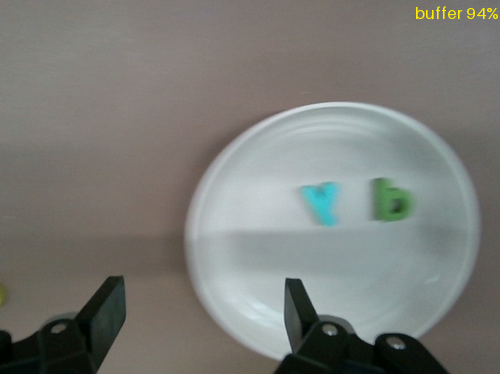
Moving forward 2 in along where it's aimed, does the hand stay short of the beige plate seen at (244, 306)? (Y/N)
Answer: Y
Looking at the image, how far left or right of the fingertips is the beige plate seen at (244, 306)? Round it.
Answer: Just about 1 in right.
